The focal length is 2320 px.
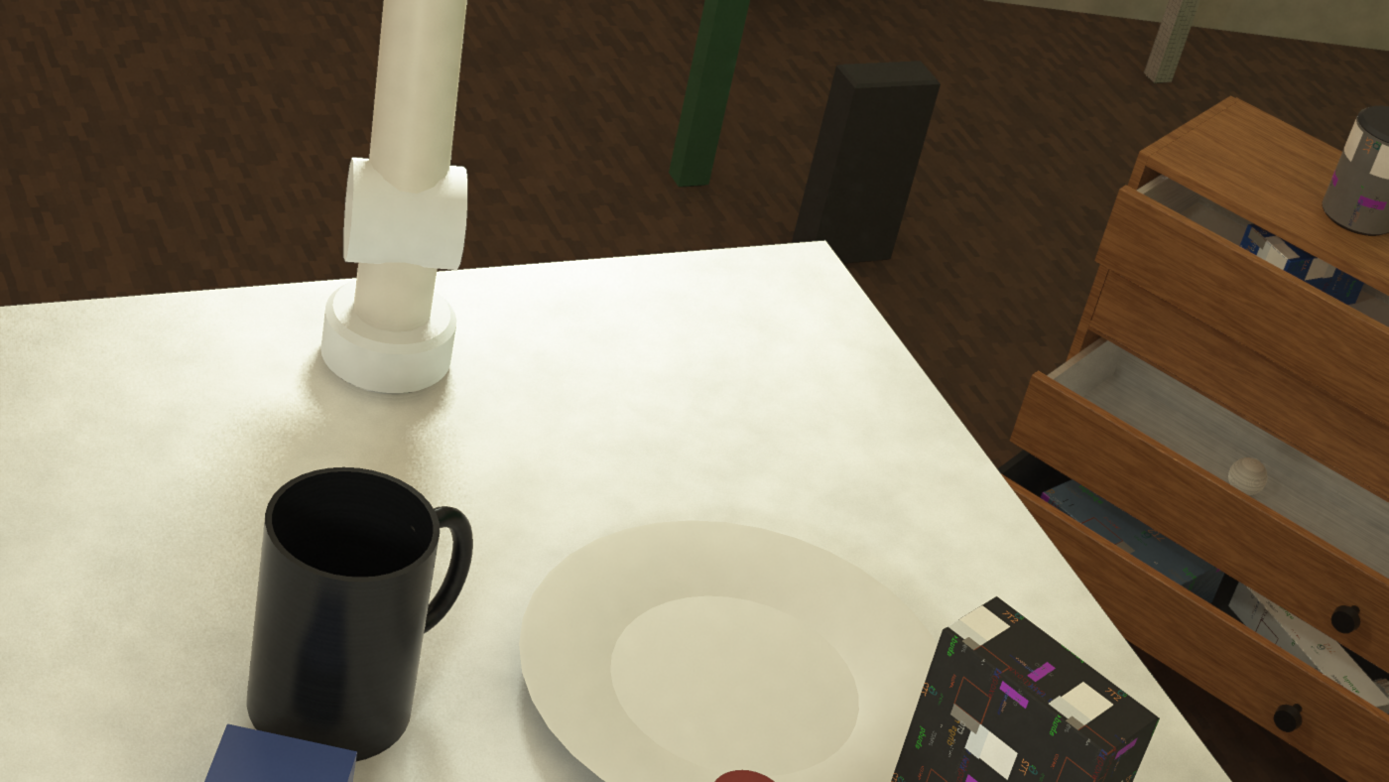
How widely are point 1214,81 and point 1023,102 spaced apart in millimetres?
379

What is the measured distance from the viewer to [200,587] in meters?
1.151

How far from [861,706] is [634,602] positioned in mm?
128

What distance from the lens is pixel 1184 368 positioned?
7.872ft

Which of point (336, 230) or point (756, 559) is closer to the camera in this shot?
point (756, 559)

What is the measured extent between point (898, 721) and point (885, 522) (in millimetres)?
169

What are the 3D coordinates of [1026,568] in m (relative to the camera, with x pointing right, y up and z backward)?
(0.184, -0.098, -1.285)

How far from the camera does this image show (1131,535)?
2417 millimetres

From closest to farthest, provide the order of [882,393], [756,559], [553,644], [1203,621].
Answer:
[553,644]
[756,559]
[882,393]
[1203,621]

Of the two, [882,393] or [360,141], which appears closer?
[882,393]

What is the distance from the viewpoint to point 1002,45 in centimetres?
366.2

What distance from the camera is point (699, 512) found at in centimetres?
127.1

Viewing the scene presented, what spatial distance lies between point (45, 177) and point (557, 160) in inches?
26.48

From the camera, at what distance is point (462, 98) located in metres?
3.220

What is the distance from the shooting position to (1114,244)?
2.338 metres

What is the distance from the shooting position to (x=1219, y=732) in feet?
8.090

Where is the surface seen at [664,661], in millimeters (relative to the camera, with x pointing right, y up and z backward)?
(-15, -136, -1165)

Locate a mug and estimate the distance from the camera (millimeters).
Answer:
[342,627], 1023 millimeters
